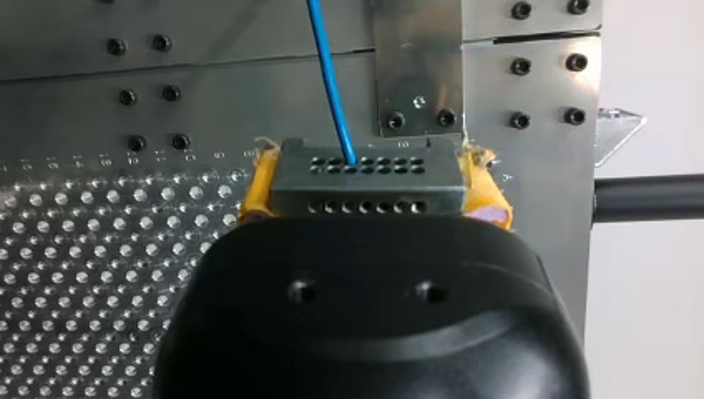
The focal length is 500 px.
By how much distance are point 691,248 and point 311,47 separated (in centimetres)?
28.3

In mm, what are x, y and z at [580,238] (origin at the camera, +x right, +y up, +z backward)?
(144, -21, -312)

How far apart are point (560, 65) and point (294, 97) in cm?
15.6

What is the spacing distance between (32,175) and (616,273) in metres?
0.41

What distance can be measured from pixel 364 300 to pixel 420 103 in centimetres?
23.6

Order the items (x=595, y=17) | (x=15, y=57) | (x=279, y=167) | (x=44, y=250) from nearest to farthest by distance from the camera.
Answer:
(x=279, y=167)
(x=595, y=17)
(x=15, y=57)
(x=44, y=250)

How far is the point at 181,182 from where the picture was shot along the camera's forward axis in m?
0.34

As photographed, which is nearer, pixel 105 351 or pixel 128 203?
pixel 128 203

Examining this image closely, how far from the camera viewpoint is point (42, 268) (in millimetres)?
371

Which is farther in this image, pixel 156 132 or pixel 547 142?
pixel 156 132

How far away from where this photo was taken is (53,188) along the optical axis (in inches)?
13.78

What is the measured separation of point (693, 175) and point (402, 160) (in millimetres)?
288

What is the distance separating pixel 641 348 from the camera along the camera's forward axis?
0.36 metres

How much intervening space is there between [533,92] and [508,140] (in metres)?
0.03

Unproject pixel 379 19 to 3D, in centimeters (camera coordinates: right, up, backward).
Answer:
(1.6, 10.6, -28.6)

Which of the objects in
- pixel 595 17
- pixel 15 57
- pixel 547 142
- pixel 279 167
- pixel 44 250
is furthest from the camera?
pixel 44 250

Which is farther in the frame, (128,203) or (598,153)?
(128,203)

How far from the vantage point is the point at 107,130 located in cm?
33.2

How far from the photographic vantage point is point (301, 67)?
0.994 ft

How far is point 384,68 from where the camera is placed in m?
0.29

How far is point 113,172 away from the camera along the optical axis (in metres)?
0.34

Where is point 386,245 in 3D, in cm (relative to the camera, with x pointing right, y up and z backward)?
(0.6, -0.7, -8.7)

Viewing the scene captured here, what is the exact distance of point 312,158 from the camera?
0.431ft
